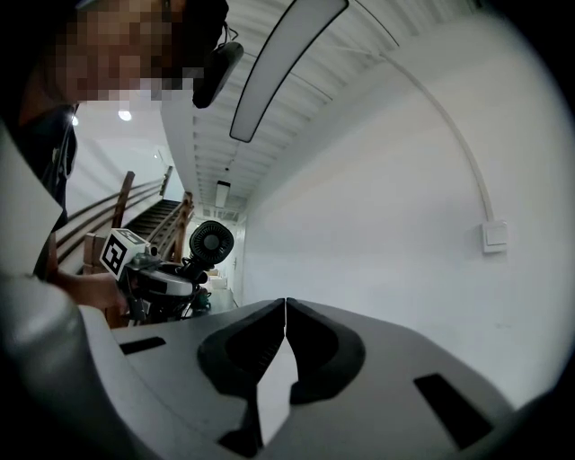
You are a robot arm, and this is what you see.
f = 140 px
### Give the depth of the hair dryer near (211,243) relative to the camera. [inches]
8.3 inches

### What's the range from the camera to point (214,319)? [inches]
2.4 inches

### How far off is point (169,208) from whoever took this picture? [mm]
3216 millimeters

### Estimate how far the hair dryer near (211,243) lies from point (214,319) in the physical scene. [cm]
17.7 centimeters

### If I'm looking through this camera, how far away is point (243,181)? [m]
2.353 meters

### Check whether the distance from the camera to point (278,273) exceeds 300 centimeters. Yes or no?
No

